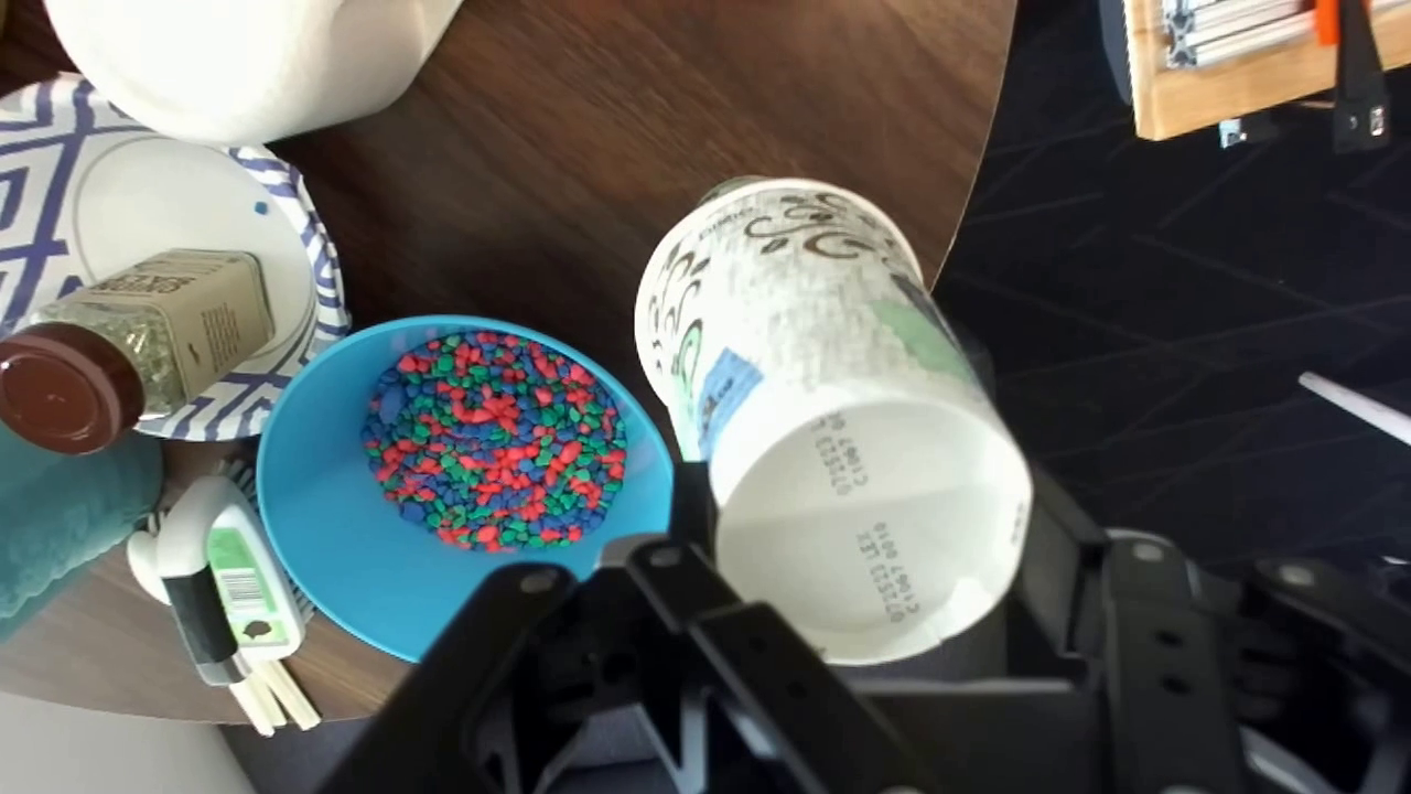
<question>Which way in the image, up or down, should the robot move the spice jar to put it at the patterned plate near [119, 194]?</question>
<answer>Up</answer>
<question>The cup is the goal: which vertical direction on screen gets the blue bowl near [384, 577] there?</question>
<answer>Up</answer>
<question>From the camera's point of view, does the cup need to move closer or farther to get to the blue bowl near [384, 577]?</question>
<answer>Farther</answer>
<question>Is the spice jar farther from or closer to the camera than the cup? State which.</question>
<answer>Farther</answer>
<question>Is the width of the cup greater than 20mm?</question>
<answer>Yes</answer>
